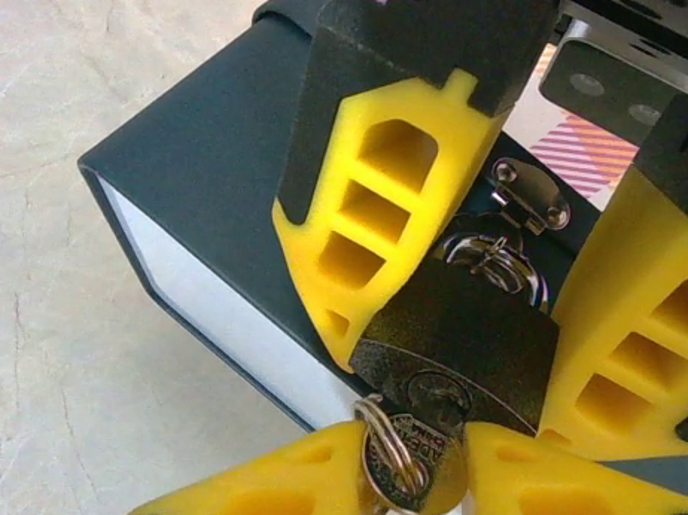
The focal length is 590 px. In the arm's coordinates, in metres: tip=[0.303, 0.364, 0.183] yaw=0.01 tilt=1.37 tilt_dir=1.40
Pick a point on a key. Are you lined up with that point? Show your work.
Key: pixel (387, 454)
Spot straight below the gripper: (416, 456)
Offset right in the picture ~ -0.006 m
Offset up in the picture ~ -0.002 m
Picture right, in the arm's axes = (cos(yaw), sin(yaw)) = (cos(0.01), sin(0.01)) = (1.000, 0.010)
Picture up, in the arm's axes = (-sin(yaw), cos(yaw)) = (-0.010, 1.000)
Move = offset right * picture right + offset up * picture up = -0.006 * (1.000, 0.010) + (-0.002) * (-0.010, 1.000) = (-0.006, -0.002) m
Goal = tip + move = (0.303, 0.364) + (-0.006, -0.002) = (0.297, 0.362) m
Length of the move = sqrt((-0.006)**2 + (-0.002)**2) = 0.006 m
Lined up (within 0.02 m)? 0.006 < 0.02, so yes
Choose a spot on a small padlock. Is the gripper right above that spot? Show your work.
Small padlock: pixel (451, 340)
Spot straight below the gripper: (416, 456)
Offset right in the picture ~ -0.003 m
Offset up in the picture ~ 0.014 m
Picture right, in the arm's axes = (cos(yaw), sin(yaw)) = (cos(0.01), sin(0.01)) = (1.000, 0.010)
Picture up, in the arm's axes = (-sin(yaw), cos(yaw)) = (-0.010, 1.000)
Move = offset right * picture right + offset up * picture up = -0.003 * (1.000, 0.010) + 0.014 * (-0.010, 1.000) = (-0.003, 0.014) m
Goal = tip + move = (0.303, 0.364) + (-0.003, 0.014) = (0.300, 0.378) m
Length of the move = sqrt((-0.003)**2 + 0.014**2) = 0.014 m
Lined up (within 0.02 m)? 0.014 < 0.02, so yes
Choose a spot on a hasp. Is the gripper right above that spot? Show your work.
Hasp: pixel (521, 192)
Spot straight below the gripper: (416, 456)
Offset right in the picture ~ 0.017 m
Offset up in the picture ~ 0.064 m
Picture right, in the arm's axes = (cos(yaw), sin(yaw)) = (cos(0.01), sin(0.01)) = (1.000, 0.010)
Picture up, in the arm's axes = (-sin(yaw), cos(yaw)) = (-0.010, 1.000)
Move = offset right * picture right + offset up * picture up = 0.017 * (1.000, 0.010) + 0.064 * (-0.010, 1.000) = (0.016, 0.064) m
Goal = tip + move = (0.303, 0.364) + (0.016, 0.064) = (0.319, 0.428) m
Length of the move = sqrt(0.016**2 + 0.064**2) = 0.066 m
Lined up (within 0.02 m)? 0.066 >= 0.02, so no
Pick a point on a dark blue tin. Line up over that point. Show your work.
Dark blue tin: pixel (222, 161)
Spot straight below the gripper: (416, 456)
Offset right in the picture ~ -0.041 m
Offset up in the picture ~ 0.064 m
Picture right, in the arm's axes = (cos(yaw), sin(yaw)) = (cos(0.01), sin(0.01)) = (1.000, 0.010)
Picture up, in the arm's axes = (-sin(yaw), cos(yaw)) = (-0.010, 1.000)
Move = offset right * picture right + offset up * picture up = -0.041 * (1.000, 0.010) + 0.064 * (-0.010, 1.000) = (-0.042, 0.064) m
Goal = tip + move = (0.303, 0.364) + (-0.042, 0.064) = (0.261, 0.428) m
Length of the move = sqrt((-0.042)**2 + 0.064**2) = 0.077 m
Lined up before moving (within 0.02 m)? 0.077 >= 0.02, so no
